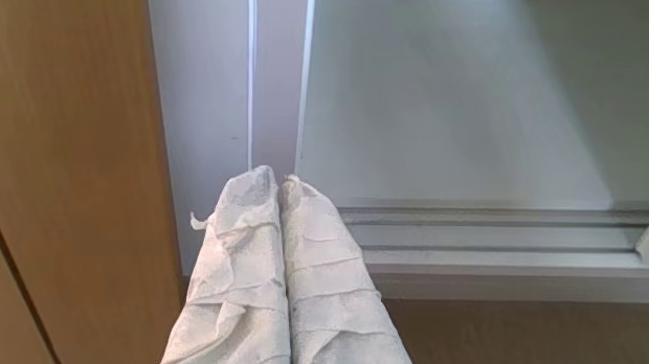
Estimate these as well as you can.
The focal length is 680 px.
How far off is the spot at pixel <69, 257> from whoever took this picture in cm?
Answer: 62.9 cm
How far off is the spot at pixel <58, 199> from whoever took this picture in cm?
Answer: 56.5 cm
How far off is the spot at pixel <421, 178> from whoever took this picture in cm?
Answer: 103.5 cm
